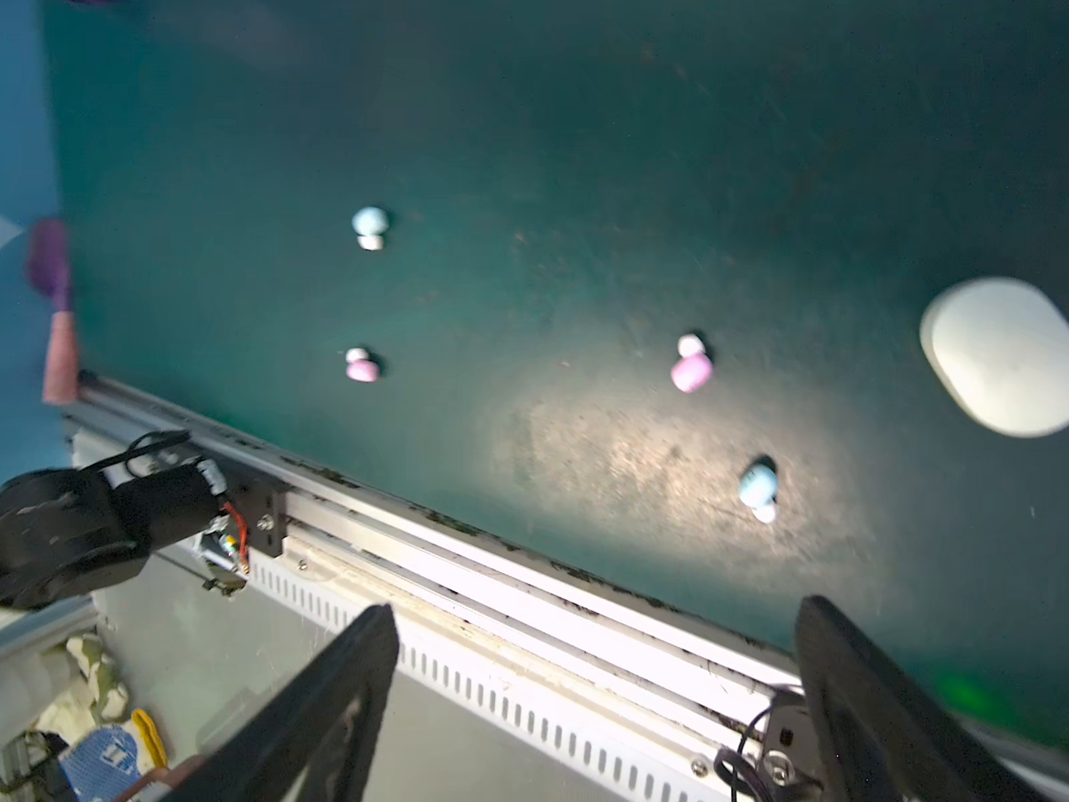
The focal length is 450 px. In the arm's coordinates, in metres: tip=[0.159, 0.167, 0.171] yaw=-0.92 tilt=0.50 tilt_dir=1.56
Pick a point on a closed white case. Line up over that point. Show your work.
Closed white case: at (1009, 355)
Spot straight below the gripper: (703, 426)
Error right in the picture ~ 0.116 m
Error up in the picture ~ 0.045 m
Picture right, in the arm's axes = (cos(yaw), sin(yaw)) = (cos(-0.92), sin(-0.92)) = (0.606, -0.796)
Picture up, in the arm's axes = (-sin(yaw), cos(yaw)) = (0.796, 0.606)
Move = error right * picture right + error up * picture up = 0.116 * (0.606, -0.796) + 0.045 * (0.796, 0.606) = (0.106, -0.065) m
Goal = tip + move = (0.159, 0.167) + (0.106, -0.065) = (0.265, 0.102) m
Distance to move = sqrt(0.106**2 + (-0.065)**2) = 0.124 m
Lined up before moving (within 0.02 m)? 0.124 >= 0.02, so no
